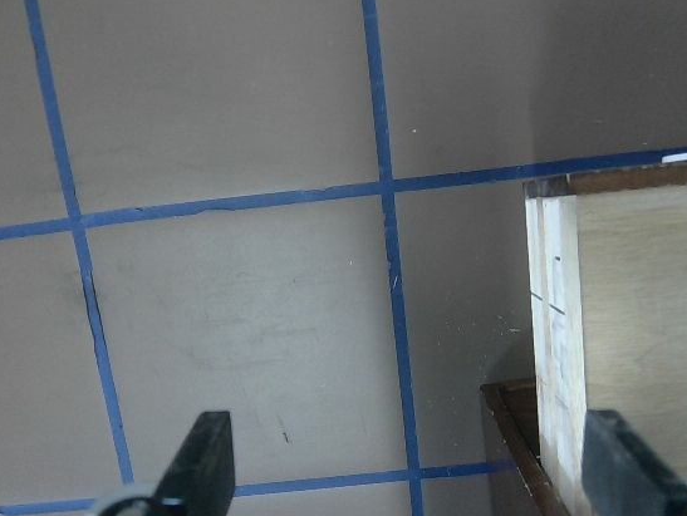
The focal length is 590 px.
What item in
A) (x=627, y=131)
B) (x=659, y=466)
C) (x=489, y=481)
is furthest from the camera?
(x=489, y=481)

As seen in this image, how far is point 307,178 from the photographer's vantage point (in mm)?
438

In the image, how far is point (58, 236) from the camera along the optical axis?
1.487ft

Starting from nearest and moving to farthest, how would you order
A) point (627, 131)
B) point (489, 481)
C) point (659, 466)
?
point (659, 466) < point (627, 131) < point (489, 481)

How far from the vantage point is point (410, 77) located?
42.3 cm

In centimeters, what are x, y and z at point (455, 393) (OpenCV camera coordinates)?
(8.8, 10.7, 46.0)

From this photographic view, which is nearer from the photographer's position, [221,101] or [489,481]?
[221,101]

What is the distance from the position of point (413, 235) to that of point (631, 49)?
20.3 cm

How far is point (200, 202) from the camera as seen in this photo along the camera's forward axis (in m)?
0.44

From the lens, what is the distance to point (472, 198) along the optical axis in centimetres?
43.5

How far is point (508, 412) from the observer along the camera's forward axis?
404mm

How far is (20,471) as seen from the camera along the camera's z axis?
1.596 ft

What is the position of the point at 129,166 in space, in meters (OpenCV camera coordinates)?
(-0.158, -0.068, 0.442)

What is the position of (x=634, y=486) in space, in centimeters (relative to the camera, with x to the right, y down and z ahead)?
(5.6, 4.4, 11.0)

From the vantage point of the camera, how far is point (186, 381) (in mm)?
468

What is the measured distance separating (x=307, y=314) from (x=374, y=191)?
0.11 metres

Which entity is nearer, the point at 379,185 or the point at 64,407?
the point at 379,185

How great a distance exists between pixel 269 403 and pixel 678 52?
40.1cm

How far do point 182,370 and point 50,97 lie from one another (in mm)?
225

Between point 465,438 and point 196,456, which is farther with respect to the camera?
point 465,438

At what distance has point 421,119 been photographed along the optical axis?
0.43 m

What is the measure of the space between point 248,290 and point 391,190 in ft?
0.44

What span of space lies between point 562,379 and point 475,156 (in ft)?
0.64
